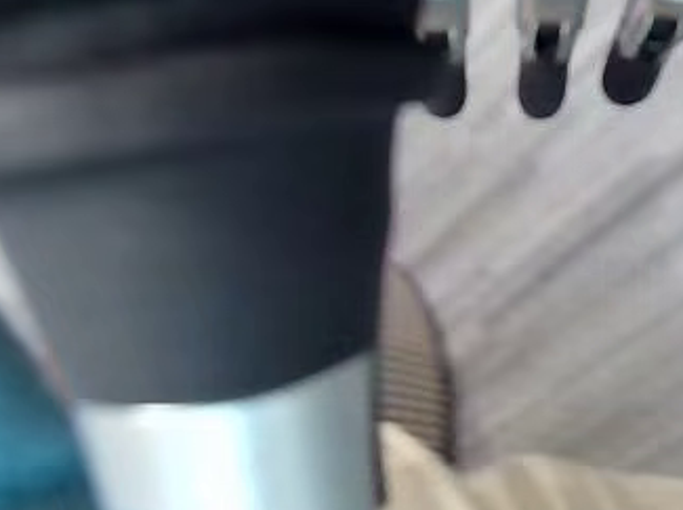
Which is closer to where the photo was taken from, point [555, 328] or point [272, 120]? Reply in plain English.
Of point [555, 328] and point [272, 120], the shallower in depth is point [272, 120].

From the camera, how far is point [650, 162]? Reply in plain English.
In this image, the depth of point [650, 162] is roughly 65 centimetres.

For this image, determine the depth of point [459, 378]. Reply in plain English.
From the viewpoint of this photo, point [459, 378] is 80 centimetres away.

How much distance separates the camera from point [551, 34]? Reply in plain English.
From the lens, point [551, 34] is about 15 centimetres away.

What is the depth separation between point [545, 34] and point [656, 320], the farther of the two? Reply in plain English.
Taking point [545, 34] as the reference, point [656, 320] is farther away by 47 centimetres.

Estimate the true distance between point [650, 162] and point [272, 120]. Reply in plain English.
As the crow flies, point [650, 162] to point [272, 120] is 69 centimetres.

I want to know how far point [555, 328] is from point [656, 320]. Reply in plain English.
In the real scene, point [555, 328] and point [656, 320] are separated by 12 centimetres, point to point.

